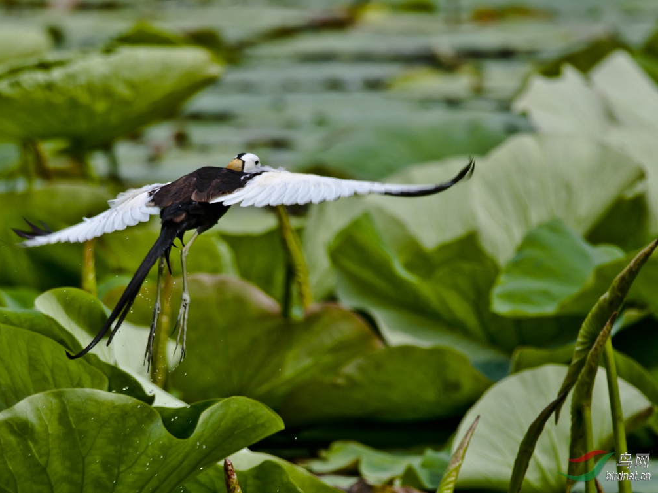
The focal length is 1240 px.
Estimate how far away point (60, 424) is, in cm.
171.5
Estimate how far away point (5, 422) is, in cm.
170.0
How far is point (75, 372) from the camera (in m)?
1.830
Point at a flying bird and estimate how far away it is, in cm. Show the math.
Pixel: (202, 215)
Opposite edges: (20, 243), (473, 161)
Apparent size = √((473 − 20)² + (243 − 161)²) = 460 px
True size ≈ 52.0 cm
Distance from the camera = focal length × true size ÷ apparent size = 1240 × 52.0 ÷ 460 = 140.2 cm
